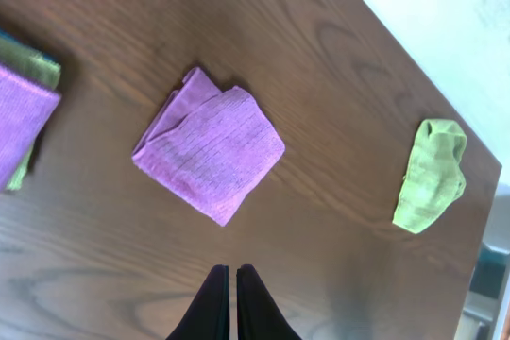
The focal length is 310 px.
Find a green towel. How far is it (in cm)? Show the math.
Location: (434, 179)
Edges: (420, 232), (451, 121)
Size in the image = √((451 − 420)² + (232 − 121)²) = 115 px
Actual size ≈ 24.0 cm
Depth = focal length × actual size ÷ size in the image = 310 × 24.0 ÷ 115 = 64.7 cm
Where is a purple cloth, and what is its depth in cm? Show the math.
Location: (210, 149)
Edges: (177, 194), (248, 93)
Size in the image = √((248 − 177)² + (194 − 93)²) = 123 px
Actual size ≈ 14.6 cm
Depth = focal length × actual size ÷ size in the image = 310 × 14.6 ÷ 123 = 36.8 cm
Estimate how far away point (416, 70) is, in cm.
61.2
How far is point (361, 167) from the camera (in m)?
0.551
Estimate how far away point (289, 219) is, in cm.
47.7
